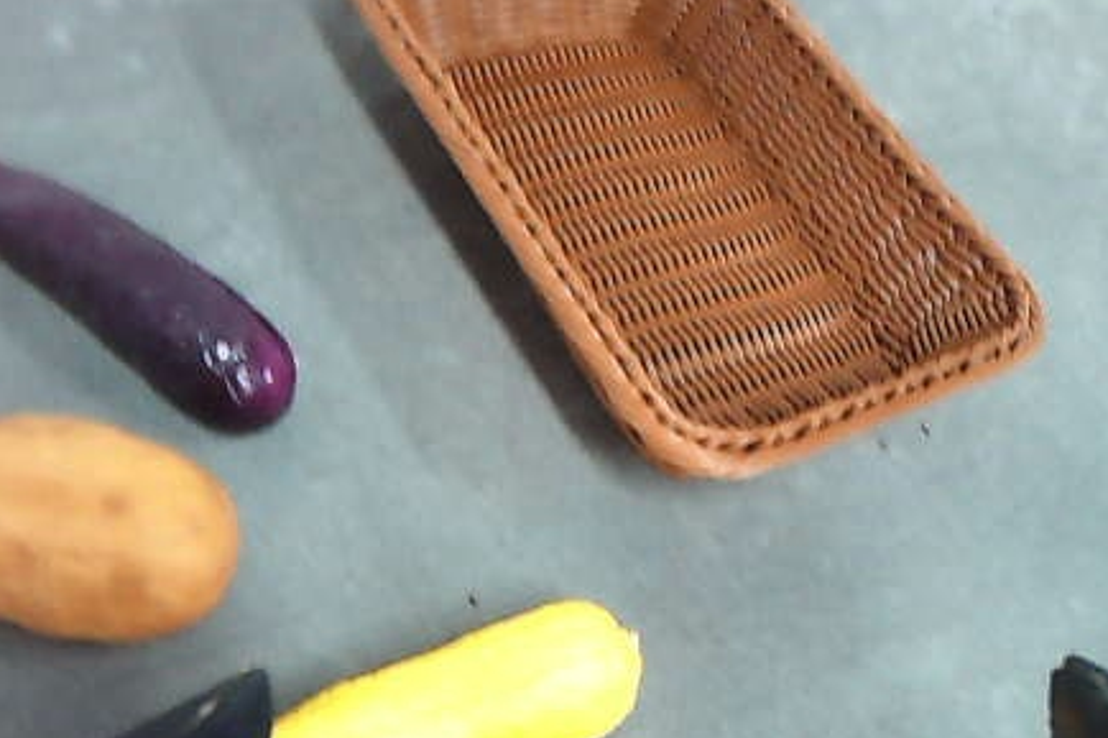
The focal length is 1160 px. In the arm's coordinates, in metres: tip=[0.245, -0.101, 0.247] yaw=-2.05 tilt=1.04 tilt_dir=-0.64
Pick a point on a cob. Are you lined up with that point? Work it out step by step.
Cob: pixel (445, 721)
Spot straight below the gripper: below the picture
Error right in the picture: about -0.014 m
Error up in the picture: about 0.087 m
Picture right, in the arm's axes = (cos(yaw), sin(yaw)) = (cos(-2.05), sin(-2.05)) = (-0.461, -0.887)
Picture up, in the arm's axes = (-sin(yaw), cos(yaw)) = (0.887, -0.461)
Move = error right * picture right + error up * picture up = -0.014 * (-0.461, -0.887) + 0.087 * (0.887, -0.461) = (0.084, -0.028) m
Goal = tip + move = (0.245, -0.101) + (0.084, -0.028) = (0.329, -0.129) m
Length of the move = sqrt(0.084^2 + (-0.028)^2) = 0.089 m
Lined up (within 0.02 m)? 0.089 >= 0.02, so no
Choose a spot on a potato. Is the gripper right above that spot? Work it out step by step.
Potato: pixel (62, 524)
Spot straight below the gripper: below the picture
Error right in the picture: about -0.124 m
Error up in the picture: about 0.123 m
Picture right, in the arm's axes = (cos(yaw), sin(yaw)) = (cos(-2.05), sin(-2.05)) = (-0.461, -0.887)
Picture up, in the arm's axes = (-sin(yaw), cos(yaw)) = (0.887, -0.461)
Move = error right * picture right + error up * picture up = -0.124 * (-0.461, -0.887) + 0.123 * (0.887, -0.461) = (0.166, 0.053) m
Goal = tip + move = (0.245, -0.101) + (0.166, 0.053) = (0.411, -0.048) m
Length of the move = sqrt(0.166^2 + 0.053^2) = 0.174 m
Lined up (within 0.02 m)? 0.174 >= 0.02, so no
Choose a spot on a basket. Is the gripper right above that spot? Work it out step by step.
Basket: pixel (685, 172)
Spot straight below the gripper: below the picture
Error right in the picture: about 0.067 m
Error up in the picture: about 0.382 m
Picture right, in the arm's axes = (cos(yaw), sin(yaw)) = (cos(-2.05), sin(-2.05)) = (-0.461, -0.887)
Picture up, in the arm's axes = (-sin(yaw), cos(yaw)) = (0.887, -0.461)
Move = error right * picture right + error up * picture up = 0.067 * (-0.461, -0.887) + 0.382 * (0.887, -0.461) = (0.308, -0.236) m
Goal = tip + move = (0.245, -0.101) + (0.308, -0.236) = (0.553, -0.337) m
Length of the move = sqrt(0.308^2 + (-0.236)^2) = 0.388 m
Lined up (within 0.02 m)? 0.388 >= 0.02, so no
